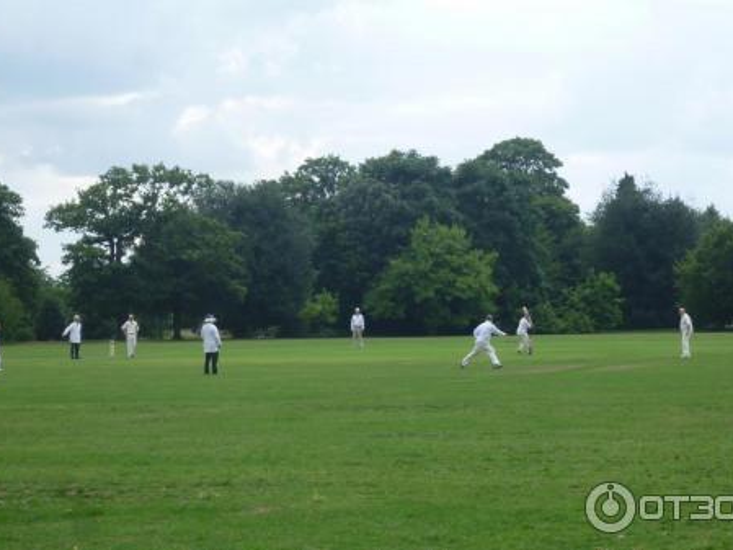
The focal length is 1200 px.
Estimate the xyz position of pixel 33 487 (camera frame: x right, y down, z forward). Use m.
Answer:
(-3.81, 2.43, 13.60)

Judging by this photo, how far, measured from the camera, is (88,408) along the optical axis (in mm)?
23880

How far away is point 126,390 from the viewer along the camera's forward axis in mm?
29094

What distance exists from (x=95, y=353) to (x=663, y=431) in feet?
152

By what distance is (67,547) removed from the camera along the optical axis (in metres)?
10.5

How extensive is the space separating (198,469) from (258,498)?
88.9 inches

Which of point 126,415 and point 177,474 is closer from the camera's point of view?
point 177,474

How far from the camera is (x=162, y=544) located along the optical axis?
10.5 metres

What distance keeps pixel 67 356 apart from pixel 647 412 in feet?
129

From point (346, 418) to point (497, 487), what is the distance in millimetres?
7769

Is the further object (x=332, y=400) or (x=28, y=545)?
(x=332, y=400)

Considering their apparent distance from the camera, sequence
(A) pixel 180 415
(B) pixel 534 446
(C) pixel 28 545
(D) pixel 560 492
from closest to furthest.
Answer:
(C) pixel 28 545
(D) pixel 560 492
(B) pixel 534 446
(A) pixel 180 415

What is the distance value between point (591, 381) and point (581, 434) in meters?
12.5

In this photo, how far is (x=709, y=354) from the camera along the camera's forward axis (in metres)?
44.2

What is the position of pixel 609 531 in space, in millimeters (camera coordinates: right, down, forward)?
(2184, 2302, 10786)

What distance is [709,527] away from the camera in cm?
1089

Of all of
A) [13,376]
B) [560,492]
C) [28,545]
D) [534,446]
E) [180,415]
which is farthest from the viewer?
[13,376]

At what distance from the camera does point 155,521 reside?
11.5 metres

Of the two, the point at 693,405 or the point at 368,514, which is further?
the point at 693,405

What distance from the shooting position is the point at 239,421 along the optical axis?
2047cm

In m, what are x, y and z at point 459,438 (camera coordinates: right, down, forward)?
(1.35, 2.37, 17.39)

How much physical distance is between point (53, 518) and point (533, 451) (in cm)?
668

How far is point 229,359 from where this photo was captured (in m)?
48.0
